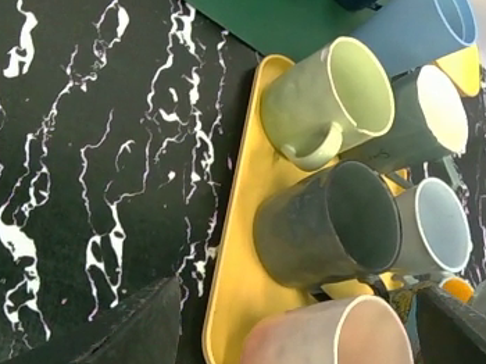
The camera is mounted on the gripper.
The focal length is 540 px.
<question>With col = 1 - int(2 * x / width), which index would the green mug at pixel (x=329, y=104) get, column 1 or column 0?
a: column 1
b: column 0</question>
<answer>b</answer>
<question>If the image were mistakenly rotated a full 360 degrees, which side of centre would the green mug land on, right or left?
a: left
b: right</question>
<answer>b</answer>
